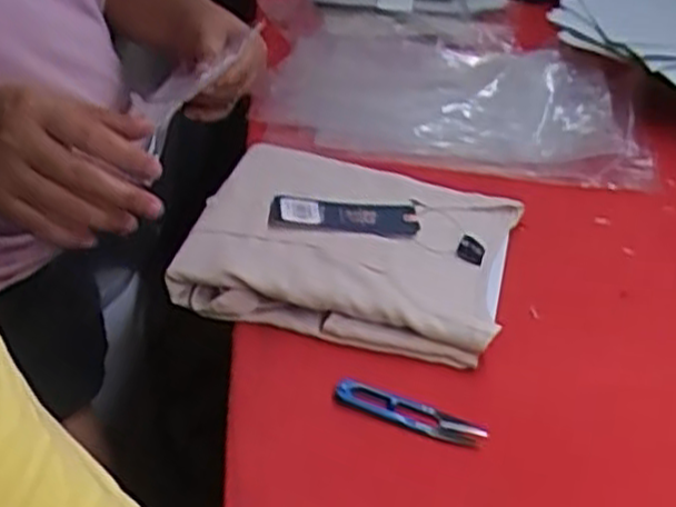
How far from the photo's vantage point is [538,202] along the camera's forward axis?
0.784 m

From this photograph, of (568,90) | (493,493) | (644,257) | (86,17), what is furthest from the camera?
(568,90)

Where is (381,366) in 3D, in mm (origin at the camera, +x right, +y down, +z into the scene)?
(32, 82, 610)

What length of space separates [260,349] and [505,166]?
33.3cm

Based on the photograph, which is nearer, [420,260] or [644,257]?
[420,260]

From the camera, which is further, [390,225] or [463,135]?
[463,135]

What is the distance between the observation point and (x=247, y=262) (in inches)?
25.18

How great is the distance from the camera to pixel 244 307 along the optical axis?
0.634 metres

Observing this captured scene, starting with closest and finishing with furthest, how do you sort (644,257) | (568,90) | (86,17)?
(644,257) < (86,17) < (568,90)

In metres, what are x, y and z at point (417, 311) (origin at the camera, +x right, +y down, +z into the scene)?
(0.058, 0.043, 0.613)

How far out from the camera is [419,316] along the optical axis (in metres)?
0.612

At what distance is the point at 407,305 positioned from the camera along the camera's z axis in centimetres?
61.6

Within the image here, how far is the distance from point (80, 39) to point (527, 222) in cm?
46.8

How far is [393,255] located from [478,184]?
6.83 inches

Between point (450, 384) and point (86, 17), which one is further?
point (86, 17)

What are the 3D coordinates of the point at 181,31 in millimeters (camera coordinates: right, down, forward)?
(-146, -208, 788)

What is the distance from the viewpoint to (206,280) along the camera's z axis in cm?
64.1

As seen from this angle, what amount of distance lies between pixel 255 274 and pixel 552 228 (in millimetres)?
299

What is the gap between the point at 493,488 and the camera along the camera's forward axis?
55.3 cm

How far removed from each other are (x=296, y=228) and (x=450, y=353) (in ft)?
0.550

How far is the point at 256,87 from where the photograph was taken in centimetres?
90.0

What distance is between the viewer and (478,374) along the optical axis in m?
0.600

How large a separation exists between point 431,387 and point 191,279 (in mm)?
199
